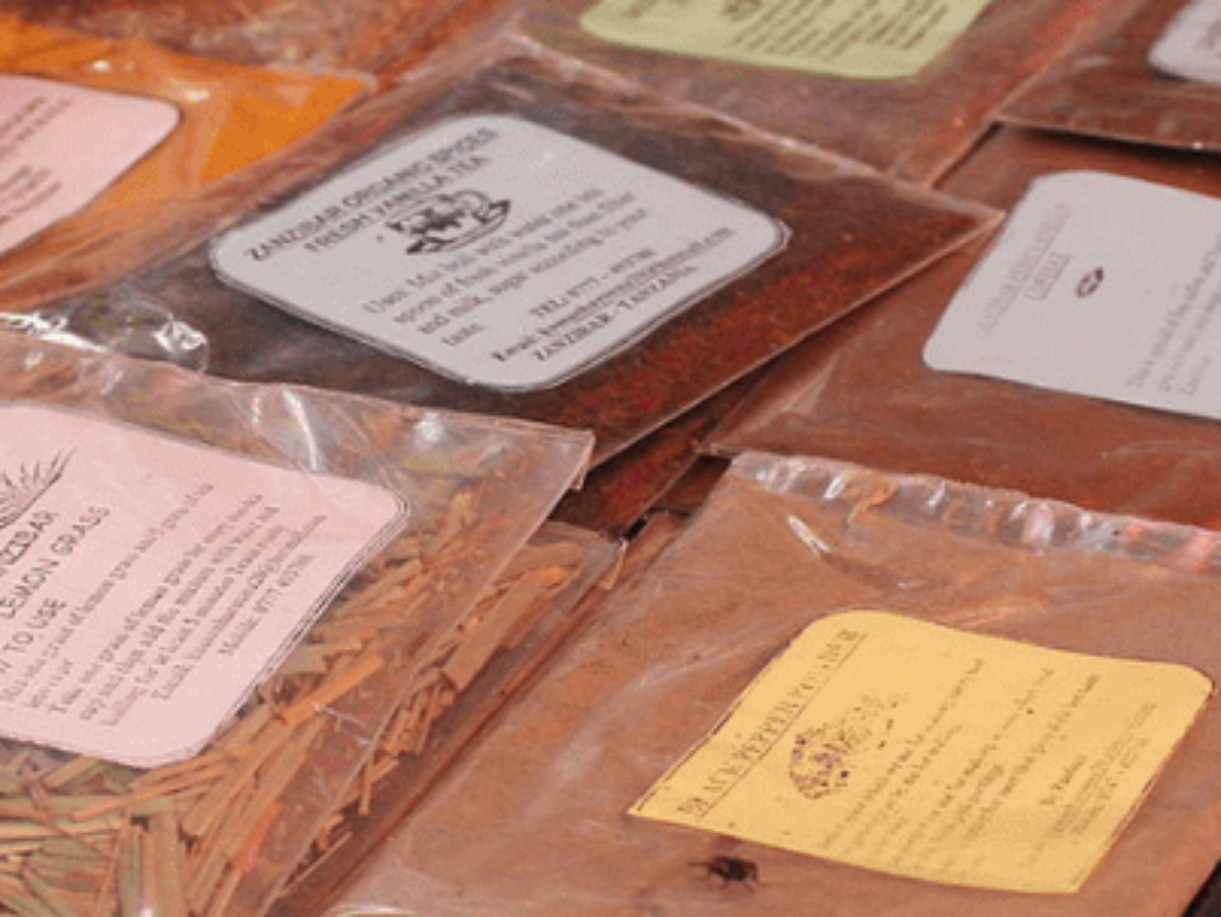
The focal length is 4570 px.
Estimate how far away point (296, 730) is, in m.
0.500
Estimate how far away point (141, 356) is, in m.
0.568
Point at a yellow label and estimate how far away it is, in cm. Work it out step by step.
Position in the image: (933, 757)
Opposite edges: (630, 806), (1183, 733)
Size in pixels = sqrt((1183 - 630)^2 + (806 - 733)^2) = 558 px
True size: about 6.1 cm
Distance from the camera = focal length * true size / size in pixels = 4570 * 6.1 / 558 = 50.0 cm
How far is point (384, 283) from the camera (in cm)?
58.0
